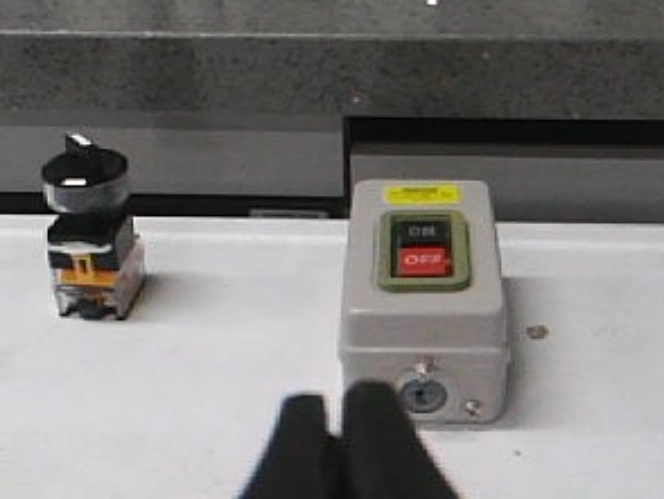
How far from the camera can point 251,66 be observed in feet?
1.622

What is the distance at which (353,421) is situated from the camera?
4.10 inches

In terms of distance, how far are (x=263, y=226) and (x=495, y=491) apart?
202 millimetres

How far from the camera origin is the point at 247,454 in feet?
1.294

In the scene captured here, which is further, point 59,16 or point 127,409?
point 59,16

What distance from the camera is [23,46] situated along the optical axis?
0.499 meters

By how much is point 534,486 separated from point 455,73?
0.631 feet

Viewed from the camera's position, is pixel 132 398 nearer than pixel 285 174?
Yes

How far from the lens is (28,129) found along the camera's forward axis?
0.535 metres

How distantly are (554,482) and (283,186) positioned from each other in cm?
22.2

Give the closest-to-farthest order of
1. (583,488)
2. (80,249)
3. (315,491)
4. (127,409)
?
(315,491) < (583,488) < (127,409) < (80,249)

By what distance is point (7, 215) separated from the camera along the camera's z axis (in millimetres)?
551

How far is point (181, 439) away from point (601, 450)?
14.7 centimetres

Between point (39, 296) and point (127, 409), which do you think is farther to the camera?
point (39, 296)

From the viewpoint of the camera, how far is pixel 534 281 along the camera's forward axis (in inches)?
19.13

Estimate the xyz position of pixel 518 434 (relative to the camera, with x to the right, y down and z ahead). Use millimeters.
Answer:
(65, 65, 397)

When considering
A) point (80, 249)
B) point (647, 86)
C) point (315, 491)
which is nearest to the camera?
point (315, 491)

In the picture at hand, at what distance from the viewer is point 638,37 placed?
474 millimetres

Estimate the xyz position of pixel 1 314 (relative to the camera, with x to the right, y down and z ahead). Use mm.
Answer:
(-140, 27, 474)

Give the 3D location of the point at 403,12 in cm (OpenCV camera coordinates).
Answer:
(3.3, -11.1, 51.4)

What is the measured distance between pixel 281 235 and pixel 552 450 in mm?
185

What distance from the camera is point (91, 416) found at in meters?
0.414

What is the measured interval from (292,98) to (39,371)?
16.3cm
